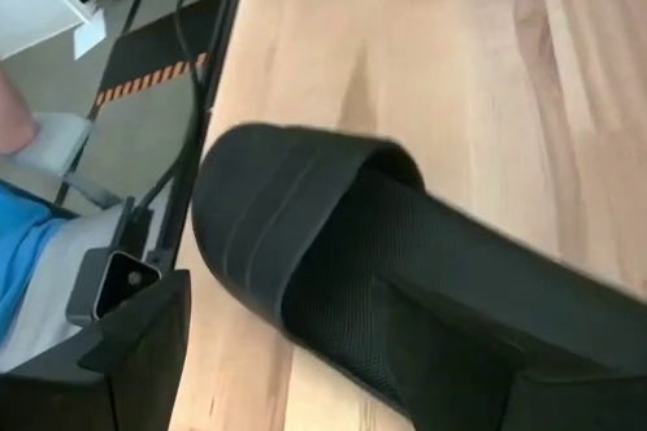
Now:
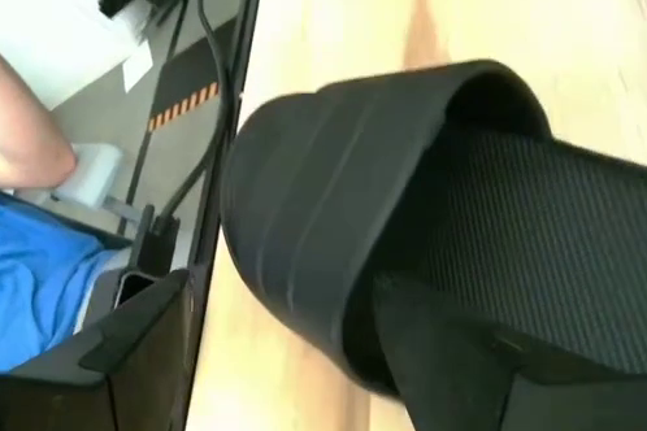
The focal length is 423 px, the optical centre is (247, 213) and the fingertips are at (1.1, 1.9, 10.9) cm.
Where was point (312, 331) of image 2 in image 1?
[259, 305]
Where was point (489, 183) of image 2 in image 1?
[385, 215]
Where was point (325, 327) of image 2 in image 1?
[270, 304]
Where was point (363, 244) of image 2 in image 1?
[297, 253]
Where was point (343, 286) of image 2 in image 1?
[283, 278]
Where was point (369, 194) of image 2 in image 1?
[309, 216]
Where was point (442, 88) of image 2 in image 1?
[361, 155]
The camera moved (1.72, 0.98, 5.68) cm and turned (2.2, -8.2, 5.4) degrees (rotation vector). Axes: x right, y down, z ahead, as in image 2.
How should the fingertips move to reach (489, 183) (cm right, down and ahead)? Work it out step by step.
Match in image 1: (385, 215)
Lens distortion: small
Without the rotation = (385, 215) rotated by (-2.2, 8.2, -5.4) degrees = (456, 215)
Shift in x = 456 - 489 = -33 px
Pixels from centre = 456 - 247 = 209 px
Depth = (focal length * move right - pixels from centre * move ahead) / shift = (423 * 1.72 - 209 * 5.68) / (-33) = (727.56 - 1187.12) / (-33) = -459.56 / (-33) = 13.9 cm
Right of the camera = (x - centre x) * depth / focal length = (489 - 247) * 13.9 / 423 = 8.0 cm
Down from the camera = (y - centre y) * depth / focal length = (183 - 213) * 13.9 / 423 = -1.0 cm
Offset = (right, down, depth) - fingertips = (8.0, -1.0, 13.9) - (1.1, 1.9, 10.9) = (6.9, -2.9, 3.0) cm
Is that point where the fingertips would close? no
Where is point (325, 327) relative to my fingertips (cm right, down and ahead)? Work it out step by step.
Match in image 1: (270, 304)
Lens distortion: small
Without the rotation = (270, 304) rotated by (-2.2, 8.2, -5.4) degrees = (342, 318)
Shift in x = 342 - 325 = 17 px
Pixels from centre = 342 - 247 = 95 px
Depth = (focal length * move right - pixels from centre * move ahead) / shift = (423 * 1.72 - 95 * 5.68) / 17 = (727.56 - 539.6) / 17 = 187.96 / 17 = 11.1 cm
Right of the camera = (x - centre x) * depth / focal length = (325 - 247) * 11.1 / 423 = 2.0 cm
Down from the camera = (y - centre y) * depth / focal length = (327 - 213) * 11.1 / 423 = 3.0 cm
Offset = (right, down, depth) - fingertips = (2.0, 3.0, 11.1) - (1.1, 1.9, 10.9) = (0.9, 1.1, 0.2) cm
Is that point where the fingertips would close? maybe
